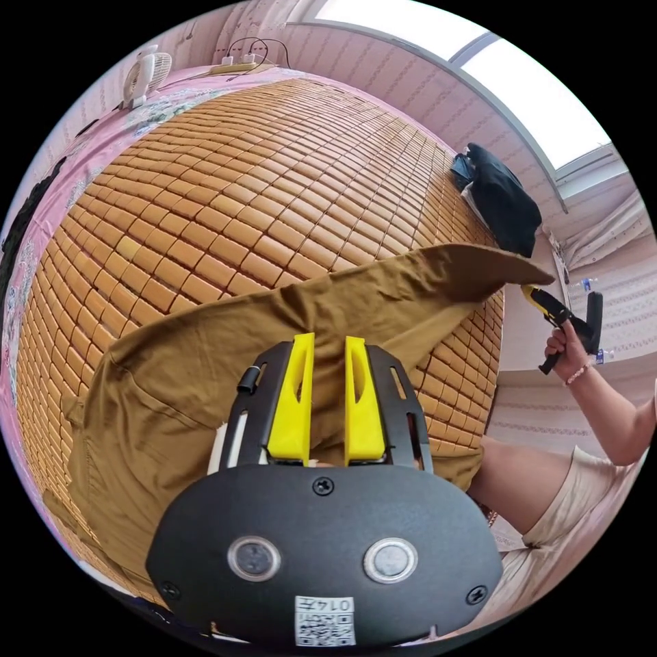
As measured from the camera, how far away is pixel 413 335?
25.4 cm

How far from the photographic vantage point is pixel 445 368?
26.9cm

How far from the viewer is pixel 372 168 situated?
0.29 meters

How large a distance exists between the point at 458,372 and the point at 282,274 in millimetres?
309

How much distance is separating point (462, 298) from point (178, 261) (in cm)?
43.3

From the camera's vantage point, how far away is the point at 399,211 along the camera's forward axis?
28.8 cm

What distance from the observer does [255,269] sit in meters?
0.20

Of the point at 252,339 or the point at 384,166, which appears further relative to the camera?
the point at 384,166

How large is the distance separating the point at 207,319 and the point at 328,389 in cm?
15.0

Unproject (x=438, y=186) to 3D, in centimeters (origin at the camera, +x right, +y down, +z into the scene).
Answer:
(27.9, -38.3, 36.2)

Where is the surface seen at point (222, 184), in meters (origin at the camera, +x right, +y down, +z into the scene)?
(-0.151, -0.211, 0.195)

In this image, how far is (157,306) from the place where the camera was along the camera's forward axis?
0.16m

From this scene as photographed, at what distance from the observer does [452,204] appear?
36.7 centimetres

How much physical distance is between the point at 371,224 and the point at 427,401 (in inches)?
10.88

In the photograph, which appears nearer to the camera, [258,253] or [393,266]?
[258,253]

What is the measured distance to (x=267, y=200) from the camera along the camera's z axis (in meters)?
0.21

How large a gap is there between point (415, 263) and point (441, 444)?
11.53 inches

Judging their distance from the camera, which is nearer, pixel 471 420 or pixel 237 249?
pixel 237 249

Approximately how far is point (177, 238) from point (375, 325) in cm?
27.1

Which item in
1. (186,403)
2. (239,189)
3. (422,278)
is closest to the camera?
(186,403)

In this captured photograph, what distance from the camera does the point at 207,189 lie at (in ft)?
0.61

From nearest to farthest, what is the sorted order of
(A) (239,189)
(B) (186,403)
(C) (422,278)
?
(B) (186,403) → (A) (239,189) → (C) (422,278)

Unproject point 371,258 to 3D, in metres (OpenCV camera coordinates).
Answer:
(0.058, -0.106, 0.252)
